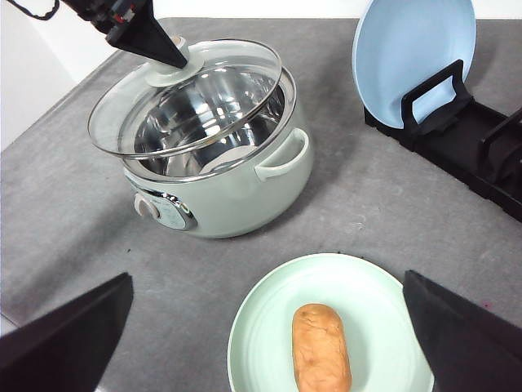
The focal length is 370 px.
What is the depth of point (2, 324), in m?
0.509
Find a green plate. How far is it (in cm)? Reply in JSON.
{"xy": [388, 363], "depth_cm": 35.6}
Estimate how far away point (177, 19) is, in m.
0.999
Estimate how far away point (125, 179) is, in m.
0.634
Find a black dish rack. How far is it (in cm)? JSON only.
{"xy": [479, 147], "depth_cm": 41.2}
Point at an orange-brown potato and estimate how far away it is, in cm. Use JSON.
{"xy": [321, 363], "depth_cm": 32.9}
